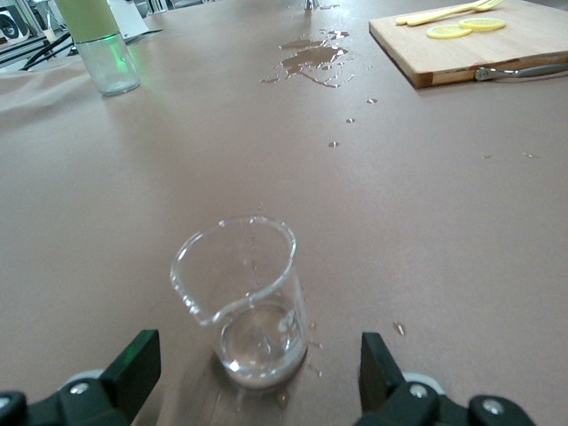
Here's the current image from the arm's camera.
the spot at (4,226) depth value = 28.8 cm
depth gap the spot at (349,44) vs the spot at (300,199) = 32.6 cm
how much farther the spot at (119,138) is than the spot at (374,164) = 13.5 cm
the spot at (90,351) camera range = 17.6 cm
